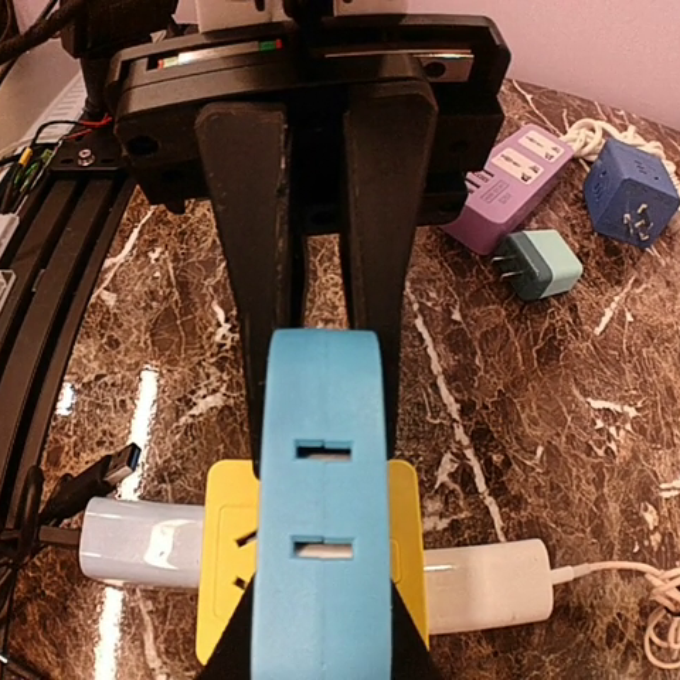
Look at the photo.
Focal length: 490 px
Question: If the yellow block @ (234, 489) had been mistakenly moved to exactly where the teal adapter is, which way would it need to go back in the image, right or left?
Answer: left

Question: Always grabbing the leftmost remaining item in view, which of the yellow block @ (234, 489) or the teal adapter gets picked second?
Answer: the teal adapter

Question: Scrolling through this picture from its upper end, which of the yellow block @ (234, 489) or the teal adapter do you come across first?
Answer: the teal adapter

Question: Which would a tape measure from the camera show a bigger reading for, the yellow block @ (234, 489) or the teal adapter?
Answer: the teal adapter

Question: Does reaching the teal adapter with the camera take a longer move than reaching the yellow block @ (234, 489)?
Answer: yes

